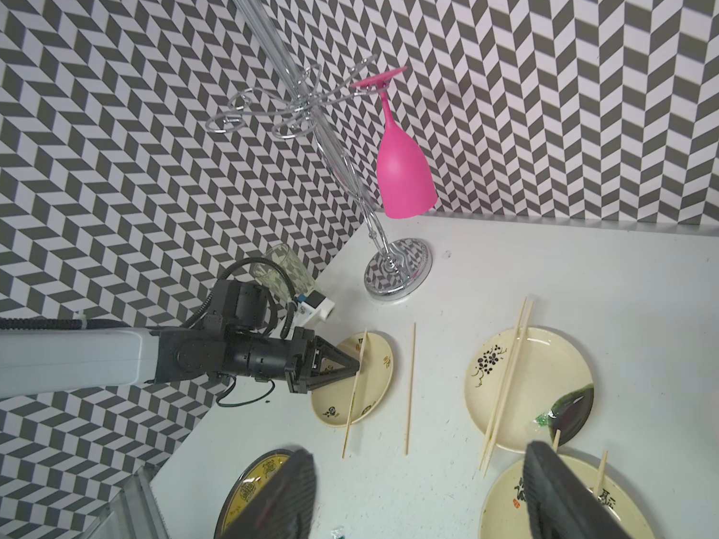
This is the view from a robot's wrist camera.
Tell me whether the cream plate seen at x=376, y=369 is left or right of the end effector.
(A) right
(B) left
B

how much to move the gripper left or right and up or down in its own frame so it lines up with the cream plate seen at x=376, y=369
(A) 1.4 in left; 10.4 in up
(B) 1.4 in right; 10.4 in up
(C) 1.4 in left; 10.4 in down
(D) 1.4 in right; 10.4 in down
C

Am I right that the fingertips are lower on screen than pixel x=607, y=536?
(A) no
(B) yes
A

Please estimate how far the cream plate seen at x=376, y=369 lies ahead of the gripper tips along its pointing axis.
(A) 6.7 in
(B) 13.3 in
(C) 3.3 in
B

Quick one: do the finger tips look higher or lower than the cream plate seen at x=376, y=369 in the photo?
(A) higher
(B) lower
B

